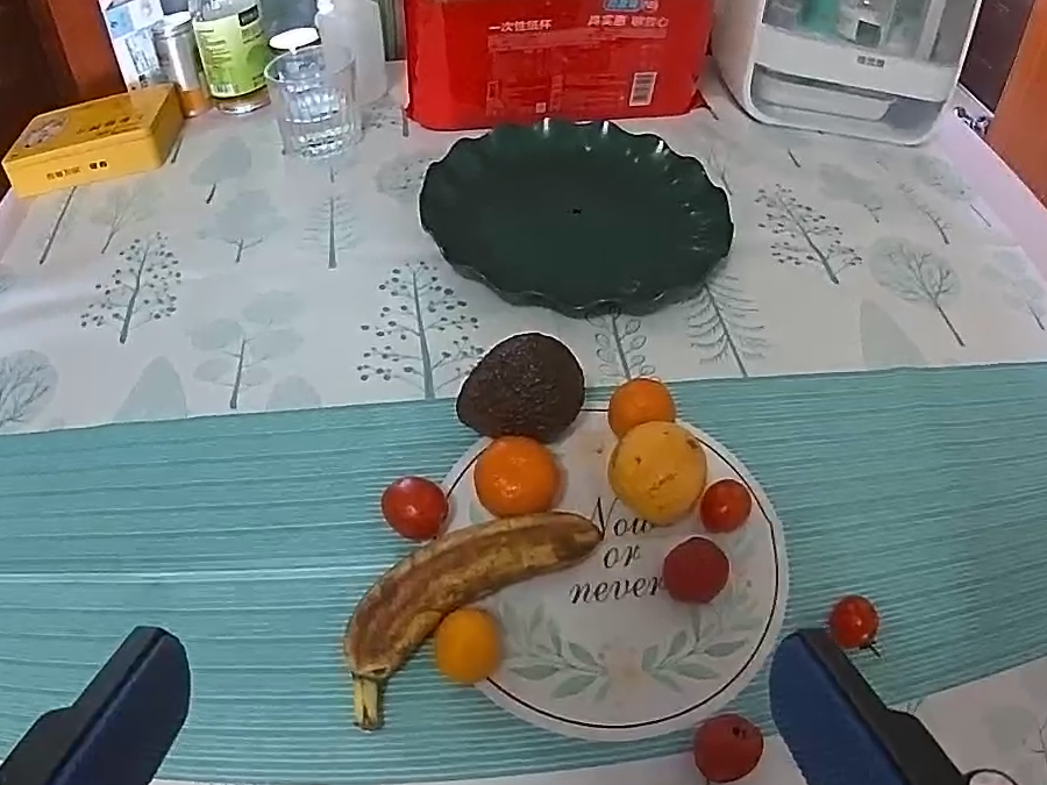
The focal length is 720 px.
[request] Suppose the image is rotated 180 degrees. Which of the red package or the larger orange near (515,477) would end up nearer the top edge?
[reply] the larger orange
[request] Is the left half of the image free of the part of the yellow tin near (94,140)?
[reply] no
